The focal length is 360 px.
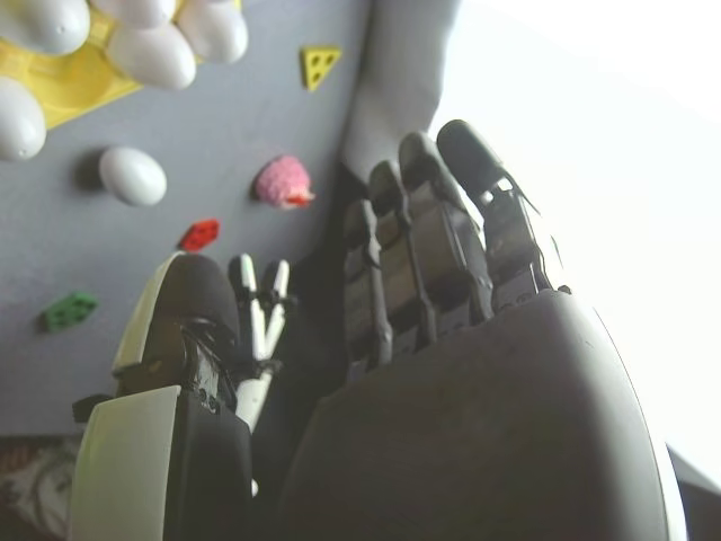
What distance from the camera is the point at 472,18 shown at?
1.163 ft

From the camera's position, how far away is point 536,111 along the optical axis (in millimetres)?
395

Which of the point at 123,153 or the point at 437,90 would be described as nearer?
the point at 123,153

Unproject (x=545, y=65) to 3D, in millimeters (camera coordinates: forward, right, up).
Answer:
(359, 162, 212)

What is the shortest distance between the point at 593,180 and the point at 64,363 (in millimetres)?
650

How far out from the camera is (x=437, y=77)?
0.396 metres

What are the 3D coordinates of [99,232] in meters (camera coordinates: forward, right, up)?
(0.321, -0.250, 0.043)

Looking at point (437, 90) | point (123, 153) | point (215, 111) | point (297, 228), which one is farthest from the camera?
point (297, 228)

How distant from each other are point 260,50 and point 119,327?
373 millimetres

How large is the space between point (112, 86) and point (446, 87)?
319 millimetres

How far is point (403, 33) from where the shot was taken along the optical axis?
37.9 centimetres

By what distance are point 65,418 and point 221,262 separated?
31.7 centimetres

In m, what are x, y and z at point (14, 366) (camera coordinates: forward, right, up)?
(0.357, -0.370, -0.087)

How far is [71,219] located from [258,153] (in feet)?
0.631

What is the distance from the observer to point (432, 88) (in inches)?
16.10

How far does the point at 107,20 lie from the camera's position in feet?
0.586

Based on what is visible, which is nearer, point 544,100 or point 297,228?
point 544,100

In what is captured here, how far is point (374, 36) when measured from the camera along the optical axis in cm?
39.9

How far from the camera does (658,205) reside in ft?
1.305

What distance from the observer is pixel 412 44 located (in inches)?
15.04

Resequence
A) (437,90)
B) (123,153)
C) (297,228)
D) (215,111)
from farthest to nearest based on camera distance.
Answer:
1. (297,228)
2. (437,90)
3. (215,111)
4. (123,153)

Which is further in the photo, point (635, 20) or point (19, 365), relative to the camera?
point (19, 365)

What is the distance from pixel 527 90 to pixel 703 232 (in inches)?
9.67
